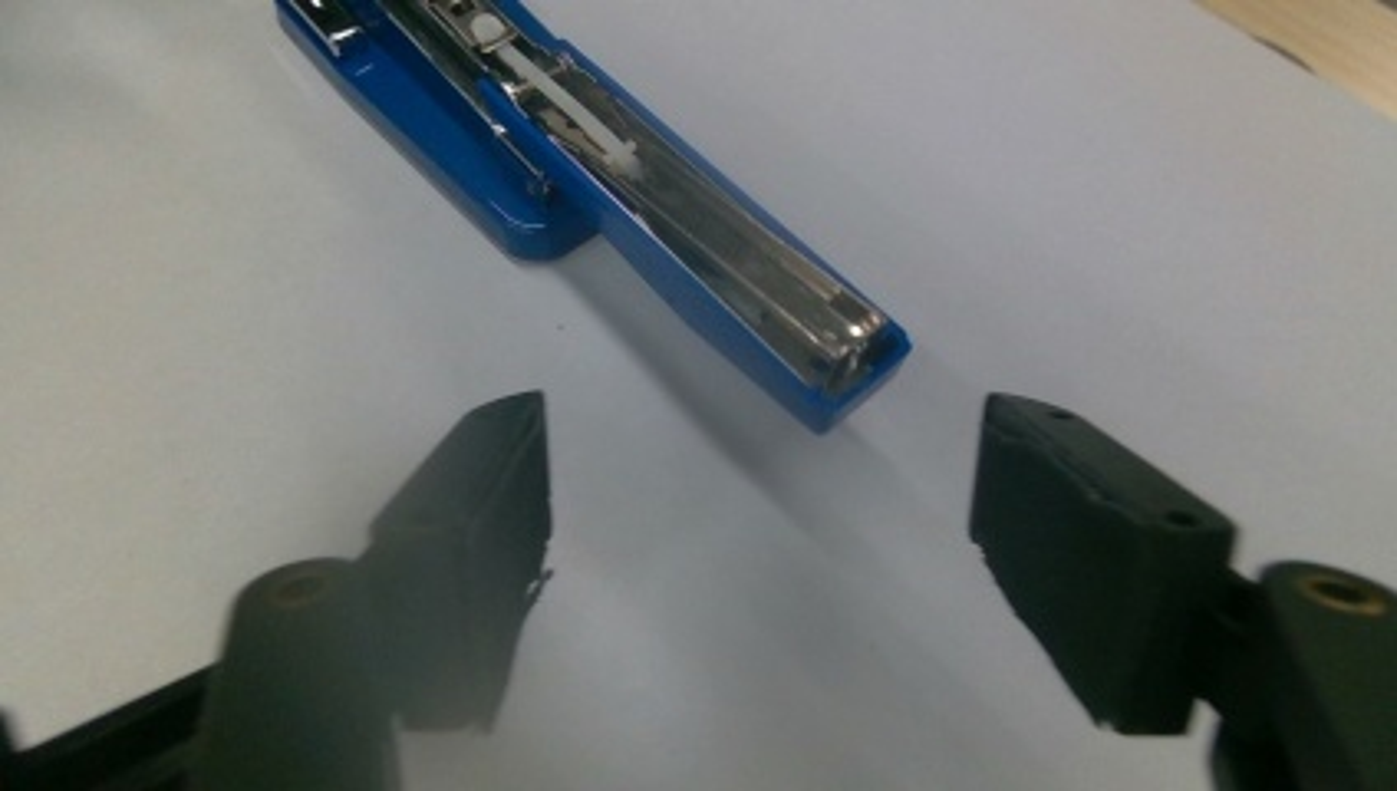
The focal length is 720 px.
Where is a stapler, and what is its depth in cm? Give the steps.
Location: (502, 110)
Edges: (524, 258), (648, 113)
Apparent size = sqrt((648 - 524)**2 + (258 - 113)**2) = 191 px
Real size ~ 4.6 cm
Distance = focal length * real size / apparent size = 720 * 4.6 / 191 = 17.3 cm
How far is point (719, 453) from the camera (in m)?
0.160
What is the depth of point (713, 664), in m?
0.140
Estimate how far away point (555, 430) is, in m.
0.160
